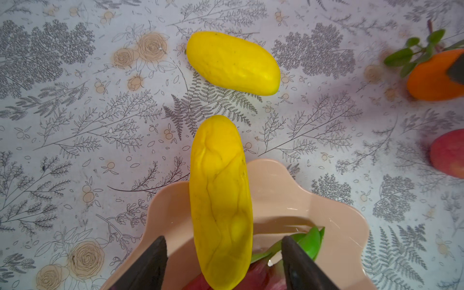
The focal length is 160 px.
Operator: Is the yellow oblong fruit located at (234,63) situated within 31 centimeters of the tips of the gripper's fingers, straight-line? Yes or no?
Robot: Yes
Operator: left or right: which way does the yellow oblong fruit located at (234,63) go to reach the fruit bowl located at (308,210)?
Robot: Right
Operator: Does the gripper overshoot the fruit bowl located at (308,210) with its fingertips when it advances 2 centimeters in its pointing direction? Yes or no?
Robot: No
